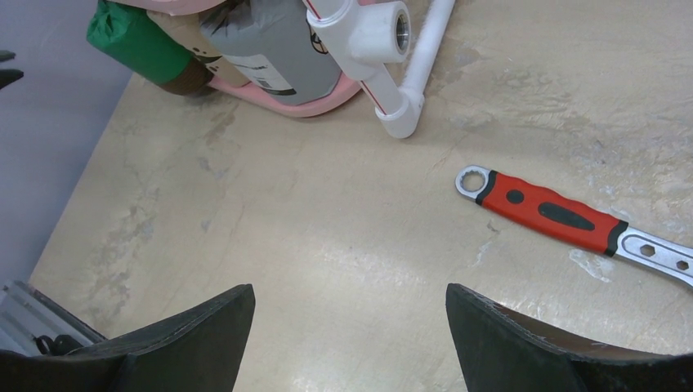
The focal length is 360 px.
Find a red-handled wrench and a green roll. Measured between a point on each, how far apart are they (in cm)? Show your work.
Red-handled wrench: pixel (528, 203), depth: about 29.3 cm
Green roll: pixel (123, 33), depth: about 40.3 cm
Difference in the image plane: about 45.4 cm
Depth difference = 40.3 - 29.3 = 11.0 cm
Distance = sqrt(difference in the image plane^2 + depth difference^2) = sqrt(45.4^2 + 11.0^2) = 46.7 cm
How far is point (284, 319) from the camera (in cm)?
36.6
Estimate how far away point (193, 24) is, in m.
0.362
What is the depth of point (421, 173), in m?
0.357
